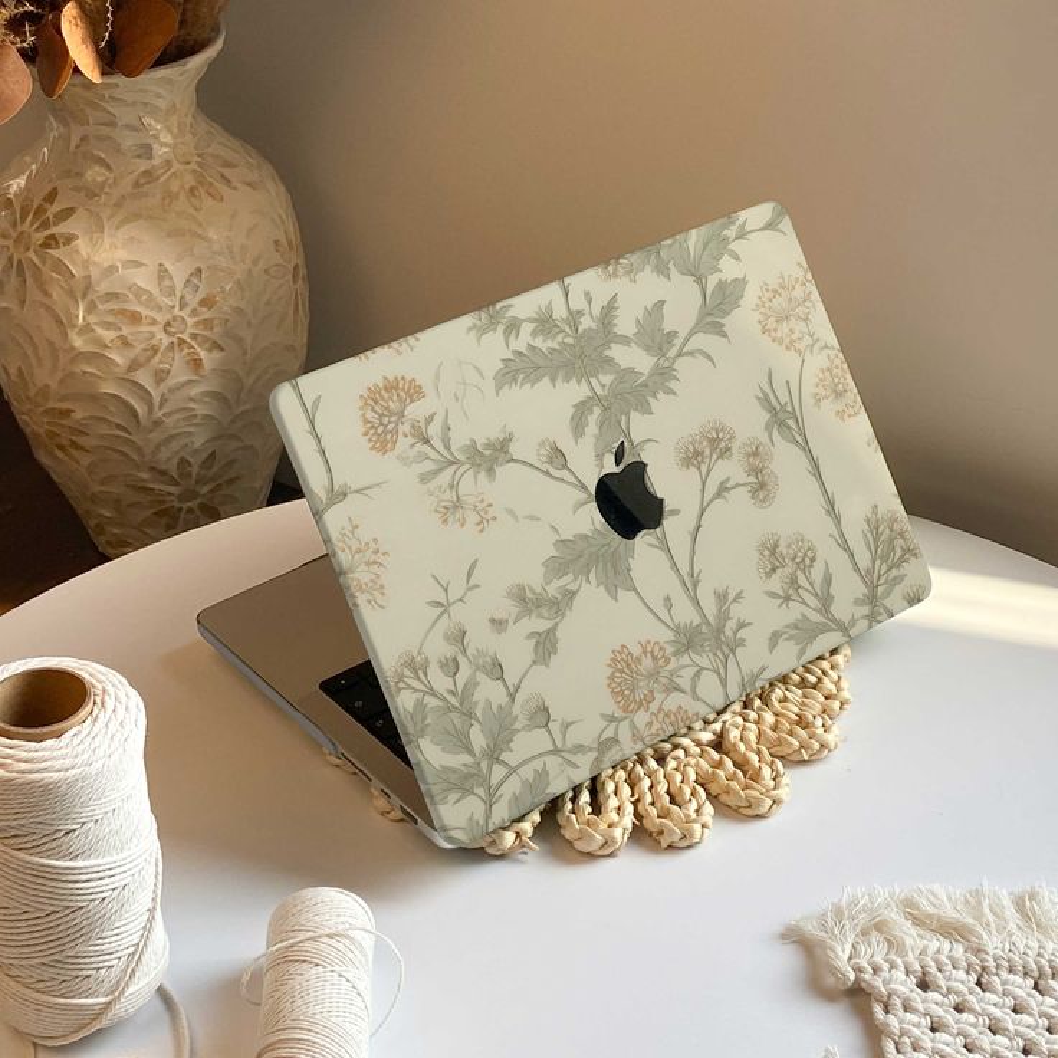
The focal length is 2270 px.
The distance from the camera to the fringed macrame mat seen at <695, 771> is 107.6 cm.
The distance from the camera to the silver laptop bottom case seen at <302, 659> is 114.9 cm.
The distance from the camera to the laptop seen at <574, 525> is 108.6 cm.
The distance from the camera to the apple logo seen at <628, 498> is 110.1 cm.
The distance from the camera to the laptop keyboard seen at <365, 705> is 110.8 cm.
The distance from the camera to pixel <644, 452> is 111.0 cm.
